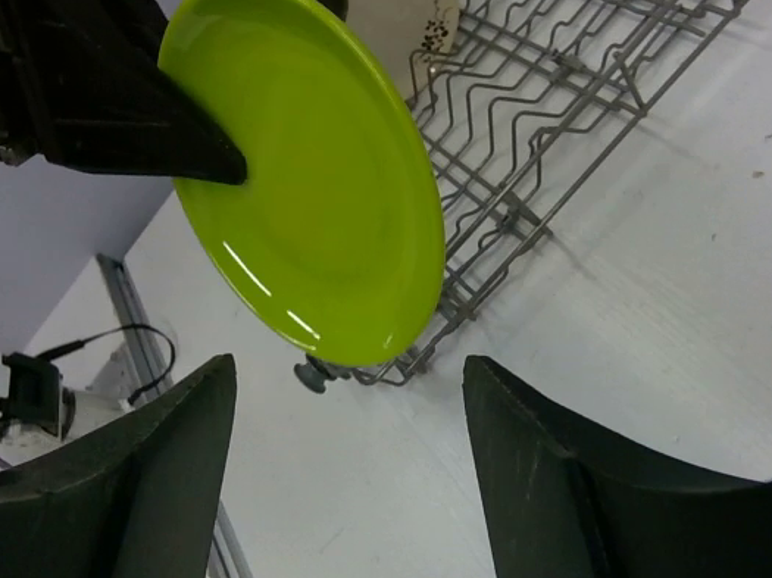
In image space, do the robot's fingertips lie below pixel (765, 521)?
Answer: No
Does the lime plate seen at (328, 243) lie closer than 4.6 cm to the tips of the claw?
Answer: No
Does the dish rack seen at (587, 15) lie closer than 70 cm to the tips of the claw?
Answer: Yes
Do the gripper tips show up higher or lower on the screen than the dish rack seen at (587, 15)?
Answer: Lower
